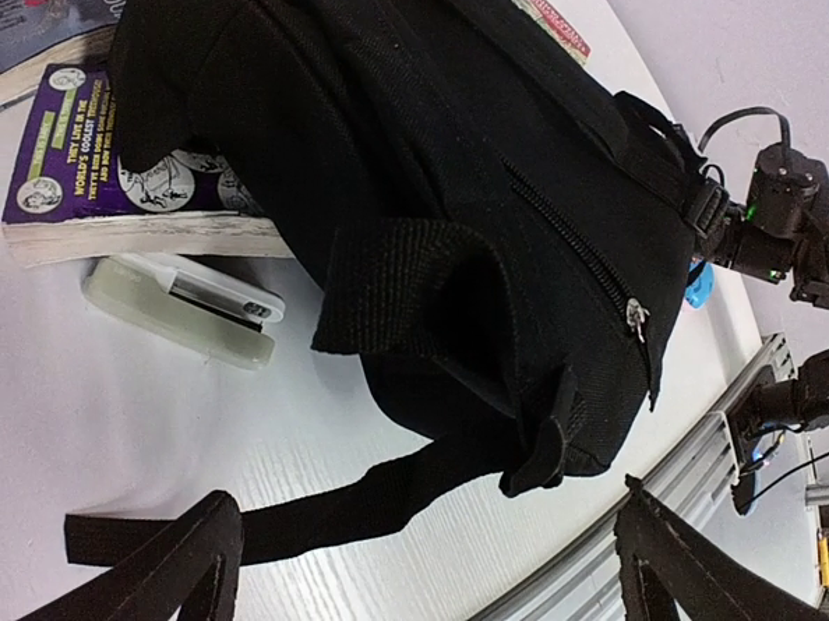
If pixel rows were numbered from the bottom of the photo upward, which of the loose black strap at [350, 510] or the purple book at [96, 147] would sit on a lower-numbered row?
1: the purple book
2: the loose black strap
2
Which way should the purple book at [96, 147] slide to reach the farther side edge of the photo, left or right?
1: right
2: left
1
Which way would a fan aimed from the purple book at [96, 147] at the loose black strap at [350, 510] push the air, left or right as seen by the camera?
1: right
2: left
1
